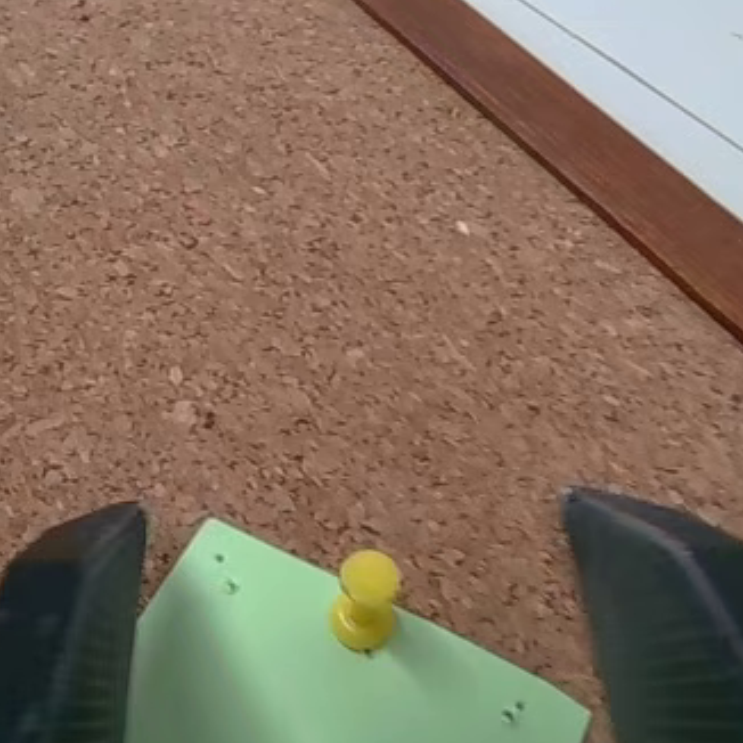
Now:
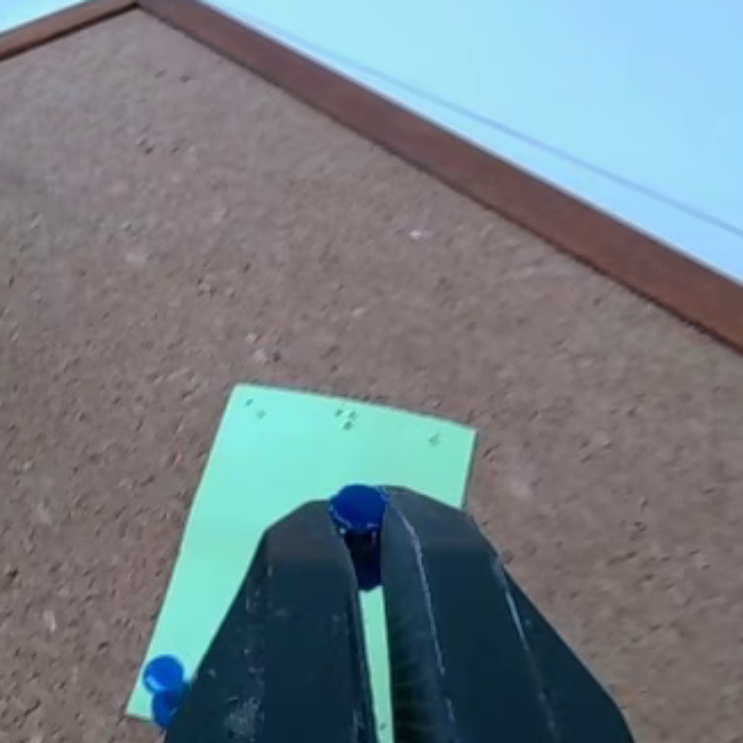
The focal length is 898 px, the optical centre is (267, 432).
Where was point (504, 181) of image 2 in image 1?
[611, 158]
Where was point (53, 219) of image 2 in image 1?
out of view
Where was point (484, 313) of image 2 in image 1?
[555, 392]
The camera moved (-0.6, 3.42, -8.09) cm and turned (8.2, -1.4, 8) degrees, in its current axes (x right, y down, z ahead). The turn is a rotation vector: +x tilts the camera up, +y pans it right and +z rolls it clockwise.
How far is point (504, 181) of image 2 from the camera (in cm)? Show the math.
Same point in image 1: (611, 158)
Lens distortion: small
Without the rotation = (611, 158) rotated by (-8.2, 1.4, -8) degrees = (592, 246)
Shift in x = 592 - 504 = 88 px
Pixels from centre = 592 - 267 = 325 px
Depth = (focal length * move right - pixels from centre * move ahead) / shift = (898 * (-0.6) - 325 * (-8.09)) / 88 = (-538.8 - (-2629.25)) / 88 = 2090.45 / 88 = 23.8 cm
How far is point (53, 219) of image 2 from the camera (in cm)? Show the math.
Same point in image 1: out of view, so can't triangulate
Depth ~ 25.2 cm
